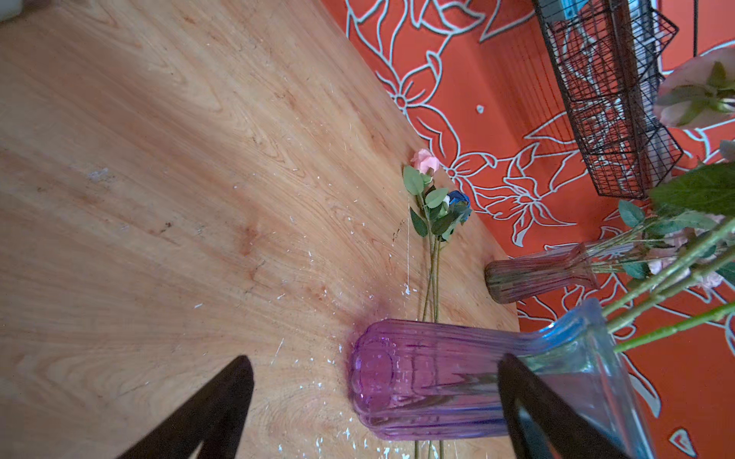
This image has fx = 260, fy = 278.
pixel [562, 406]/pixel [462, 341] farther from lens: pixel [462, 341]
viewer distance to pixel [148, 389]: 16.0cm
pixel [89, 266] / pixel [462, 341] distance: 26.8cm
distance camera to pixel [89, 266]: 15.7cm
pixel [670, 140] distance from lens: 51.7cm
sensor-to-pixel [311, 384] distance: 23.9cm
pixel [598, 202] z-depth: 69.5cm
